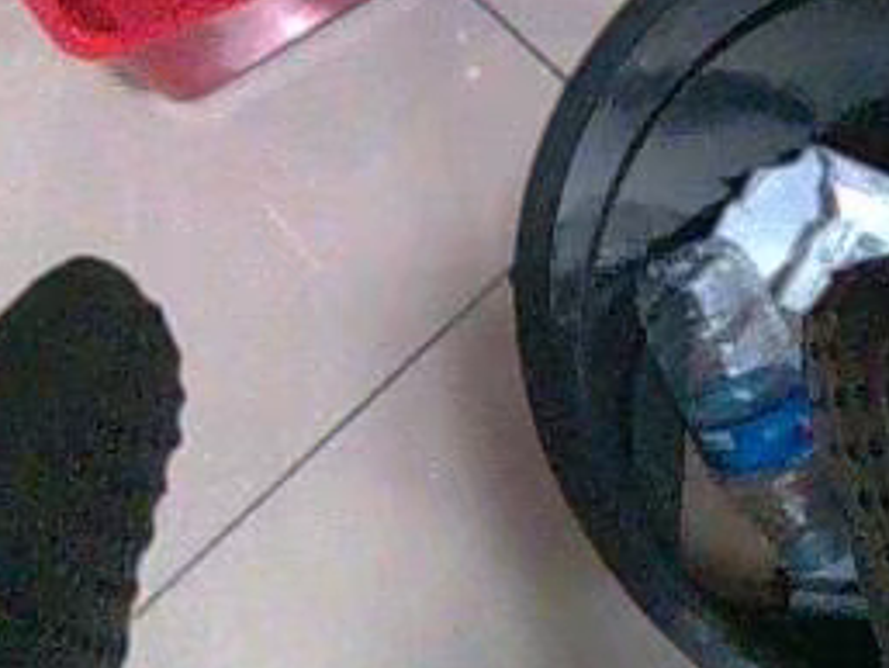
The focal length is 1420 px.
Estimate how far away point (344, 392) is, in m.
0.673
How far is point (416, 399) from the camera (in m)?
0.662
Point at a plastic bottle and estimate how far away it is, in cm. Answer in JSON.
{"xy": [721, 334], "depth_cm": 61.9}
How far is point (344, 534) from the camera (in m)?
0.655
